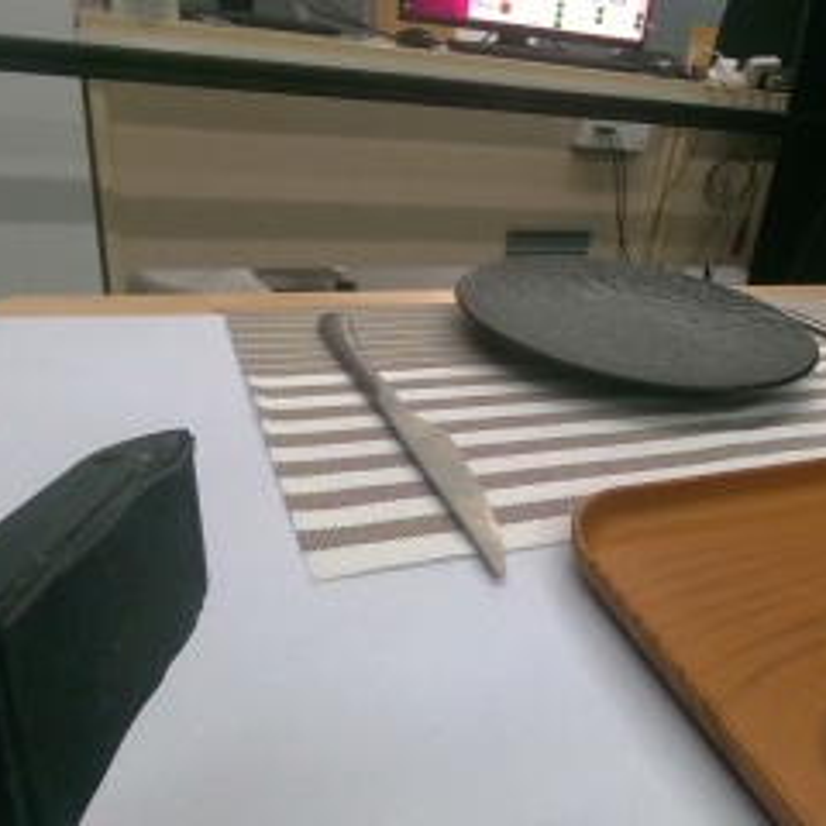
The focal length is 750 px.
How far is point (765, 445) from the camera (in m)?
0.348
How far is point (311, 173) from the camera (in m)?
1.402
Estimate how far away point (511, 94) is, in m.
1.157
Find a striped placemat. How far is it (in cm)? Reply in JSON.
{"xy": [562, 438], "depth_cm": 33.3}
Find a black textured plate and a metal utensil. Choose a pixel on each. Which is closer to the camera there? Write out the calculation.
Black textured plate: pixel (645, 325), depth ~ 45.8 cm
Metal utensil: pixel (431, 449), depth ~ 30.4 cm
Depths: 30.4 < 45.8
Answer: metal utensil
